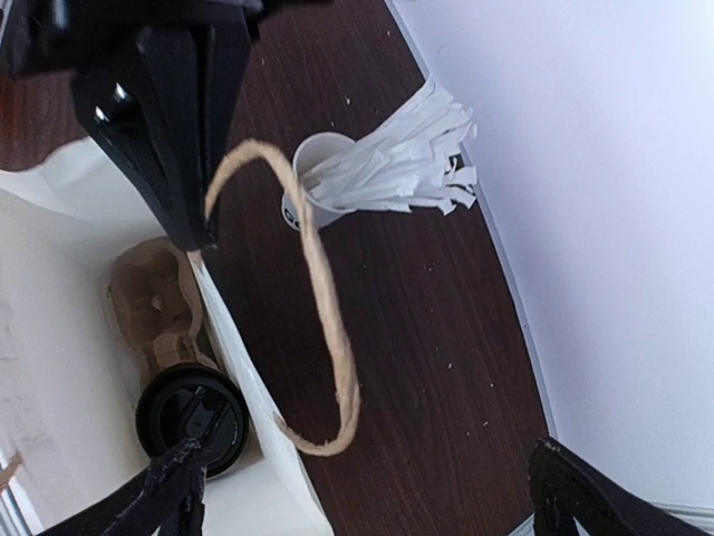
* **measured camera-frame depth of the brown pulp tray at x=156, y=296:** 14.3 inches
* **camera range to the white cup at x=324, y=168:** 14.3 inches
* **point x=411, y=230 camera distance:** 20.7 inches
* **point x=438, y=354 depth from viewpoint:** 19.7 inches
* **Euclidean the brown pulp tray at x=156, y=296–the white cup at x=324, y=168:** 8.8 inches
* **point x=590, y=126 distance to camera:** 16.7 inches
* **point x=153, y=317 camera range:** 14.0 inches
